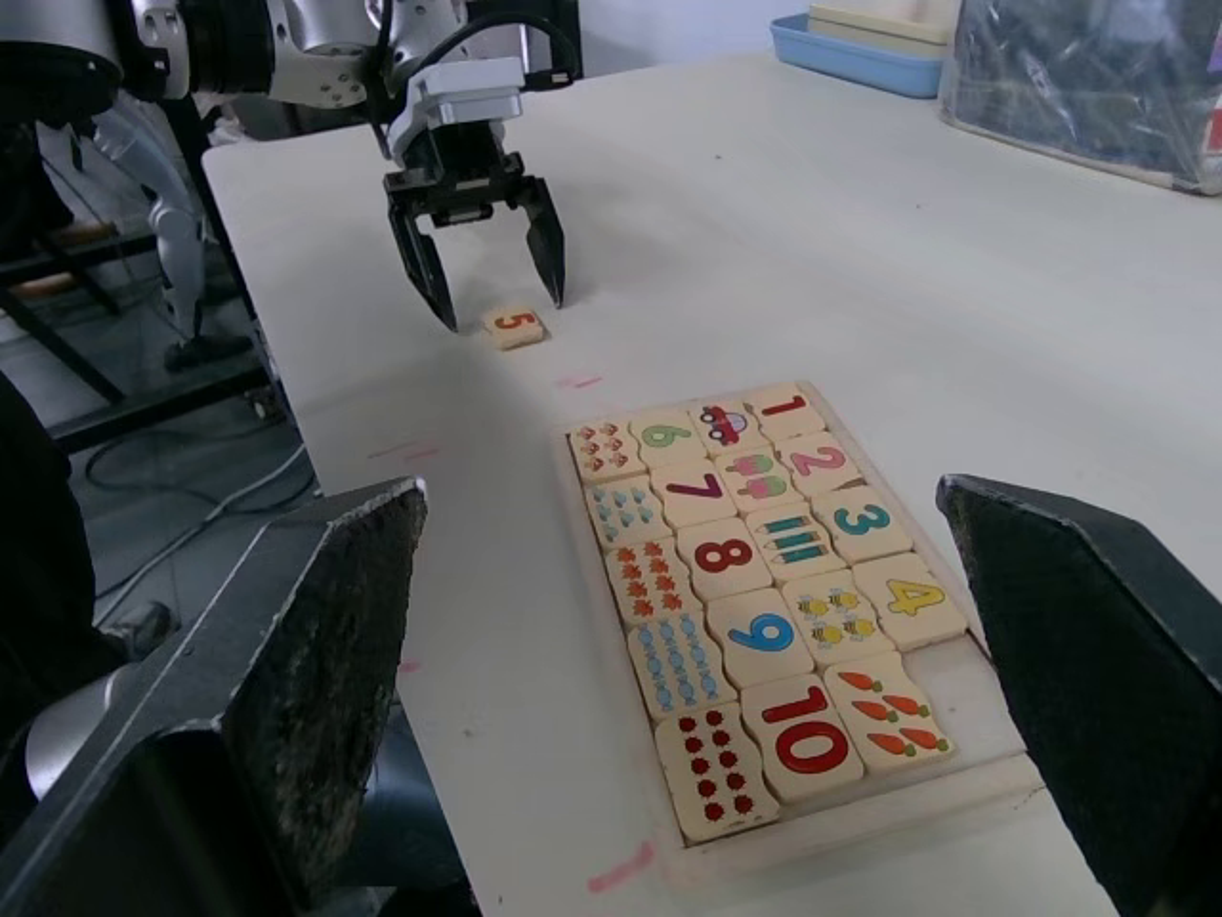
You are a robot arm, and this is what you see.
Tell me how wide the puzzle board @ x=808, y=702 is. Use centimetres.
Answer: 12.7 centimetres
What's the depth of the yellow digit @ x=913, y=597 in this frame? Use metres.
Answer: 0.256 metres
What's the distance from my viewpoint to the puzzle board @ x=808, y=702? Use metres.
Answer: 0.228 metres
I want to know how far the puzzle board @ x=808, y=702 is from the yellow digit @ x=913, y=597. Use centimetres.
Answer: 5.9 centimetres
